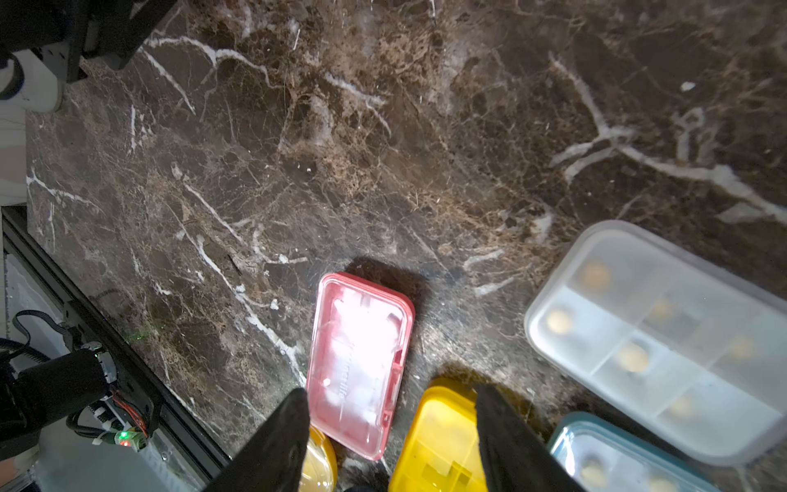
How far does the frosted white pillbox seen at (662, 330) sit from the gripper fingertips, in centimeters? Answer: 12.0 centimeters
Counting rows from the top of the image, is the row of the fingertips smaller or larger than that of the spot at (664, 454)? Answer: smaller
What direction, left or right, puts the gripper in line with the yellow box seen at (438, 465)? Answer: right
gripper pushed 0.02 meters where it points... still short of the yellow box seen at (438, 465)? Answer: yes
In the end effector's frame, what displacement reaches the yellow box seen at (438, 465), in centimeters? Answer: right 2.7 centimeters, down 10.0 centimeters, forward 3.1 centimeters
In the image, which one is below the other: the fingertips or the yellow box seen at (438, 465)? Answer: the yellow box seen at (438, 465)
